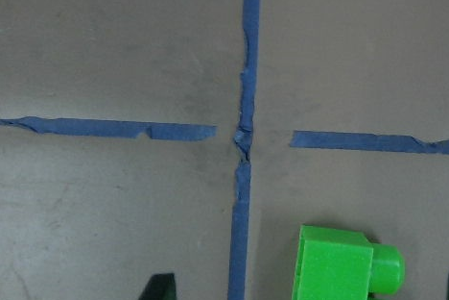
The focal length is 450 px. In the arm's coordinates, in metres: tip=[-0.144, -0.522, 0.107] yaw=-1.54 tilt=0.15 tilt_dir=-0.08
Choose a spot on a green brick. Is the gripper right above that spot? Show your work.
Green brick: pixel (342, 267)
Going straight down, the gripper lands at: (294, 224)
Error right in the image ≈ 0.023 m
Error up in the image ≈ -0.017 m
Image right, in the arm's axes = (cos(yaw), sin(yaw)) = (cos(-1.54), sin(-1.54)) = (0.031, -1.000)
Image up, in the arm's axes = (-sin(yaw), cos(yaw)) = (1.000, 0.031)
Move = error right × image right + error up × image up = 0.023 × (0.031, -1.000) + (-0.017) × (1.000, 0.031) = (-0.016, -0.024) m
Target = tip + move = (-0.144, -0.522) + (-0.016, -0.024) = (-0.160, -0.546) m
Length of the move = √((-0.016)² + (-0.024)²) = 0.029 m
Lined up (within 0.02 m)? 0.029 ≥ 0.02, so no
